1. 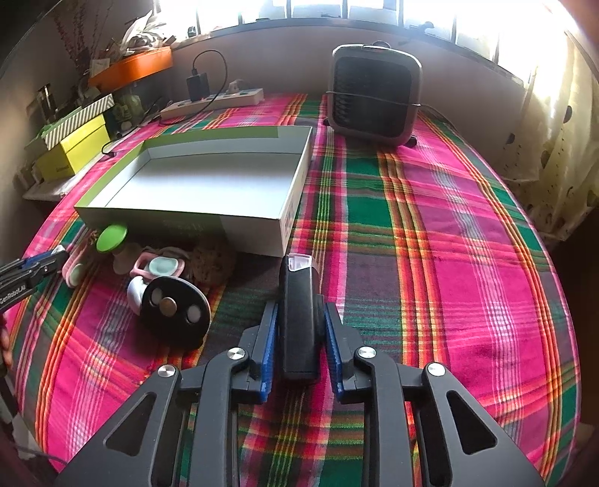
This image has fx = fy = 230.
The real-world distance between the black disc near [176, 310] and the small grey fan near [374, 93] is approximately 11.5 in.
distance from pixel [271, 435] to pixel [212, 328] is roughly 2.7 in
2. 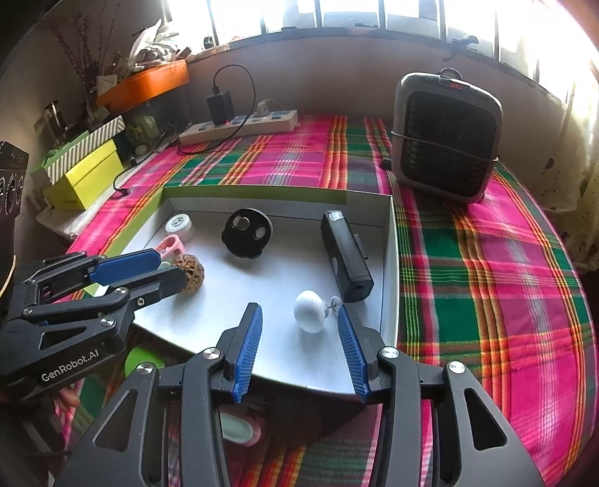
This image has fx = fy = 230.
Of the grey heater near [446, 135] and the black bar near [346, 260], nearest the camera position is the black bar.
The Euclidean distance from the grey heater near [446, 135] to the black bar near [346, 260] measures 6.4 in.
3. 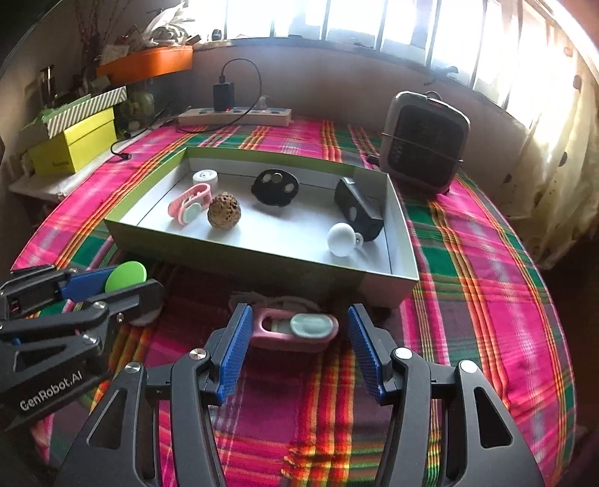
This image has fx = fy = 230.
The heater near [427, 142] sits 9.6 in from the camera.
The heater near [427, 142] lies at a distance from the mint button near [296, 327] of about 11.1 in.
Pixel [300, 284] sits 5.7 in from the camera.
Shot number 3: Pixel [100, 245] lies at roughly 6.6 in from the camera.
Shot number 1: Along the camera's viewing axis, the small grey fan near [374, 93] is 8.6 in out.
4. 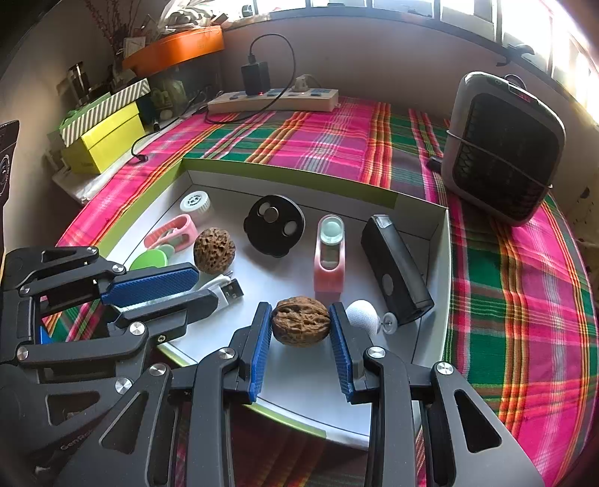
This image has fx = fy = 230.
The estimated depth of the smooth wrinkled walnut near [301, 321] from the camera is 4.2 in.
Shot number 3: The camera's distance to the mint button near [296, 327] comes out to 4.8 in.
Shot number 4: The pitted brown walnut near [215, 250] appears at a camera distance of 5.5 in.
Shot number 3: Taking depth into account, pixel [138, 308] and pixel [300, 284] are 3.9 in apart.
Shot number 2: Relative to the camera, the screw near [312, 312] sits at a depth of 5.1 in.
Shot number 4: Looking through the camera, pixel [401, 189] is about 7.9 in away.
